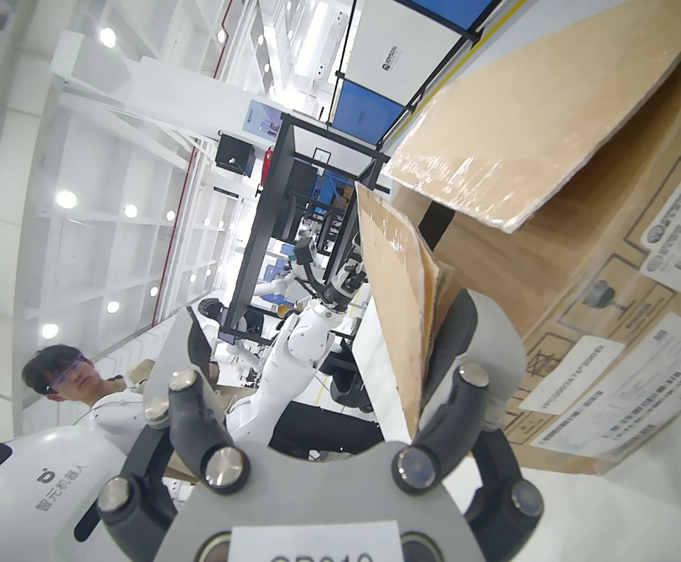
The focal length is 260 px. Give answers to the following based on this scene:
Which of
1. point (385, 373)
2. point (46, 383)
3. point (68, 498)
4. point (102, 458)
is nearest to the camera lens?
point (68, 498)

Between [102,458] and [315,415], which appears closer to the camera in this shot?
[102,458]

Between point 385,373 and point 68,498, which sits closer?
point 68,498

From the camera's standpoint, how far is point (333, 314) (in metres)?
0.486

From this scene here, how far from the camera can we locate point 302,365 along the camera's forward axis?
53.9 cm

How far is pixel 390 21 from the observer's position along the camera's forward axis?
2.133 metres

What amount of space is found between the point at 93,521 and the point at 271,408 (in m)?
0.315

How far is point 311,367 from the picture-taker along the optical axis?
54.4 centimetres

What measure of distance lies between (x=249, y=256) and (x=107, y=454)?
0.629 metres

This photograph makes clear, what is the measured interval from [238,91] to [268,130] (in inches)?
26.58

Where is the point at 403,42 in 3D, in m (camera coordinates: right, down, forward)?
(0.717, -2.463, 2.319)

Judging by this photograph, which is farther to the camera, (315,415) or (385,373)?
(315,415)

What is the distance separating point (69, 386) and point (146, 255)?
5309 mm

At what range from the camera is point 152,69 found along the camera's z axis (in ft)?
10.932

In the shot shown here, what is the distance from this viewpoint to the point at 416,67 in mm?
2580

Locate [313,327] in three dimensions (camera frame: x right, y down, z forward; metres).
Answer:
(-0.035, 0.076, 0.499)

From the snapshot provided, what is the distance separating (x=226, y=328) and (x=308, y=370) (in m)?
0.500

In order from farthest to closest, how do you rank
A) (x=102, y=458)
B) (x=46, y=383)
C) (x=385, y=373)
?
1. (x=46, y=383)
2. (x=385, y=373)
3. (x=102, y=458)

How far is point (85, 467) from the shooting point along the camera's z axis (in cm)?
36.3

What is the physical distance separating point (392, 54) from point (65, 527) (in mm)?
3706

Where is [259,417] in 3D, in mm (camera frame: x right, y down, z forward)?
(-158, 280, 572)

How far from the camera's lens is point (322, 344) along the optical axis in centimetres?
51.1

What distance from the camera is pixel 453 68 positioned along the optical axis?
7.781ft
